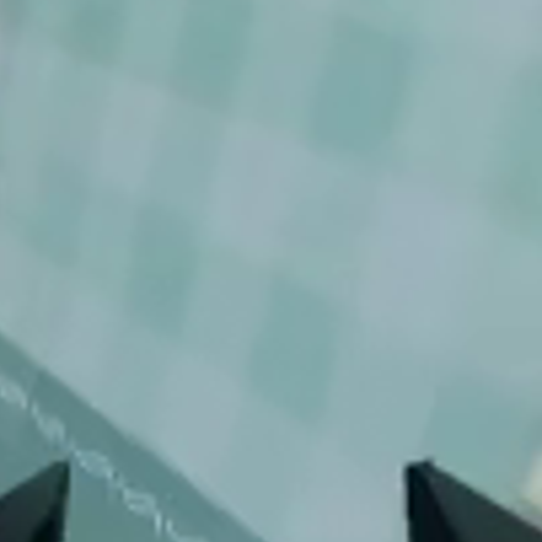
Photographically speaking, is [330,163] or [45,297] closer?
[330,163]

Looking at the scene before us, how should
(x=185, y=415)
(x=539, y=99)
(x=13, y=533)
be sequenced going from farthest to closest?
(x=185, y=415) > (x=539, y=99) > (x=13, y=533)

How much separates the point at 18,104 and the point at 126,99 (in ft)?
0.271

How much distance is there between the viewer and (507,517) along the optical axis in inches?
6.79

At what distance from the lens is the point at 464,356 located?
0.330 m

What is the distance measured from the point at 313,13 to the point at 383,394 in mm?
119

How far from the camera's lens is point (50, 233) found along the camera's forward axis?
48.9 centimetres

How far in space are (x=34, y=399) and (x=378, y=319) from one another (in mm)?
187

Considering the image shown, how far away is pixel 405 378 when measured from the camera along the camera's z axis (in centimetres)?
34.5

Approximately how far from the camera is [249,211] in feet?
1.314

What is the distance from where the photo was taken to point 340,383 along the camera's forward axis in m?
0.364

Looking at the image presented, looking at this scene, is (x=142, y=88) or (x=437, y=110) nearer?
(x=437, y=110)

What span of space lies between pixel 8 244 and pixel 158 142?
0.108m

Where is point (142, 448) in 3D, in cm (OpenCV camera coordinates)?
(-4.6, 6.3, 43.4)

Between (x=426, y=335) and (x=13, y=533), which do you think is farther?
(x=426, y=335)

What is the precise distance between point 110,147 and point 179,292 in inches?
2.82

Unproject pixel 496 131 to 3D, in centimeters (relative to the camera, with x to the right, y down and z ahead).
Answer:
(5.9, -3.7, 32.4)

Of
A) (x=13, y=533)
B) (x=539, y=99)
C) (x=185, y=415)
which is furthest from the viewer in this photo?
(x=185, y=415)

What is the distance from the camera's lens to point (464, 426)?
329 mm

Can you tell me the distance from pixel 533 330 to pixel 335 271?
0.073 metres

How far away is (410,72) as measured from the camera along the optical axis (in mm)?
348

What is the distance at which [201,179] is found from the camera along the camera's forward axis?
42.0cm

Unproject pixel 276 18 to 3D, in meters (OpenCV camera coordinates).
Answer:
(0.002, -0.081, 0.393)
